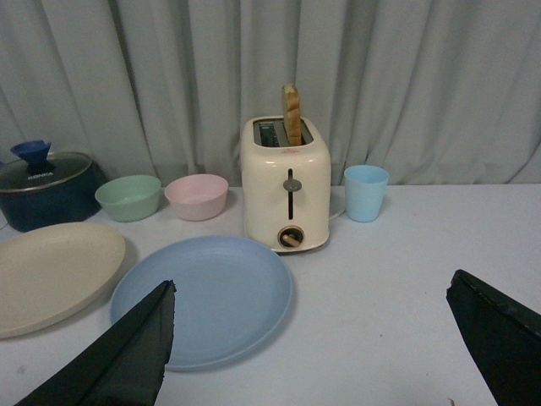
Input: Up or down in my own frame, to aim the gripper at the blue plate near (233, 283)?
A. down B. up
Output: A
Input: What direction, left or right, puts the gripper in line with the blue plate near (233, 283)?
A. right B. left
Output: B
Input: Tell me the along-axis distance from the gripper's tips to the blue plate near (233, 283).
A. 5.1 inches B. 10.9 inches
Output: B
